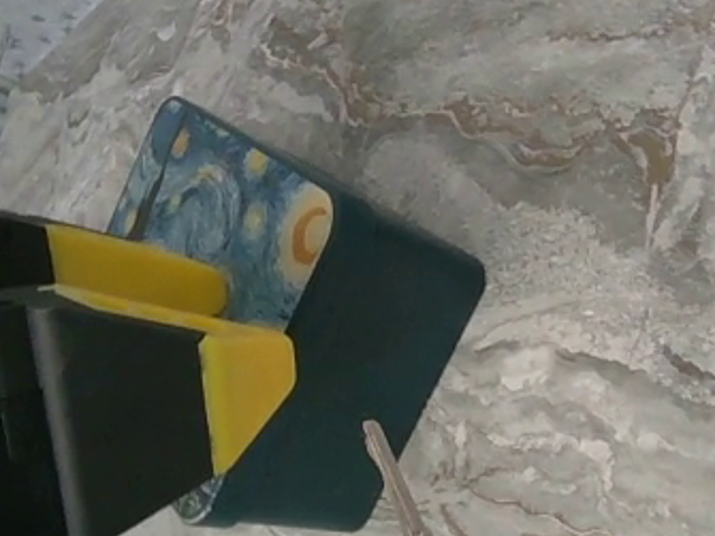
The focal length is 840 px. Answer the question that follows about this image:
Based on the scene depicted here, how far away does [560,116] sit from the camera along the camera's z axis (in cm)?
31.1

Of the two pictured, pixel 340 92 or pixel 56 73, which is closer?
pixel 340 92

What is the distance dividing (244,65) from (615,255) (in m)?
0.309

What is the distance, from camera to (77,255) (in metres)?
0.240

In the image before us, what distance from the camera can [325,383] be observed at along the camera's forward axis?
10.96 inches

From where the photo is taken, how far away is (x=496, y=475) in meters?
0.287

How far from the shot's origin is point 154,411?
0.184 meters

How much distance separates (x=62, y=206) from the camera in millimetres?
688

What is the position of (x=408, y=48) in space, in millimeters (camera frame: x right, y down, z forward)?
(25, -102, 396)

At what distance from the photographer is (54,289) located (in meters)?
0.191

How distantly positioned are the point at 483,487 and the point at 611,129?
0.135m

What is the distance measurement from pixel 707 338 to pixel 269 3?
0.362 m

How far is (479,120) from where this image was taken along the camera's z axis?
1.133ft

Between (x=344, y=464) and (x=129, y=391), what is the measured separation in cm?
13.5

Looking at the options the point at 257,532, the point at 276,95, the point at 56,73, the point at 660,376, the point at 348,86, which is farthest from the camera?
the point at 56,73

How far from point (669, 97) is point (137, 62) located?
46.9 cm

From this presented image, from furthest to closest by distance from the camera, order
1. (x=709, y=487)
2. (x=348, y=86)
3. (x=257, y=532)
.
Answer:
(x=348, y=86) → (x=257, y=532) → (x=709, y=487)

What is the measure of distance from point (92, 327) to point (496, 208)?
0.186m

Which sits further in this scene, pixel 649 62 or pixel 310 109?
pixel 310 109

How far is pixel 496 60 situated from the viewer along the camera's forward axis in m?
0.348

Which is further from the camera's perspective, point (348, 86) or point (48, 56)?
point (48, 56)

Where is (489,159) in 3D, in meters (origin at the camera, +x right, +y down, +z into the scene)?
(0.053, -0.043, 0.334)

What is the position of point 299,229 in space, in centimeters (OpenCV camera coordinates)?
(-1.7, -1.2, 26.8)
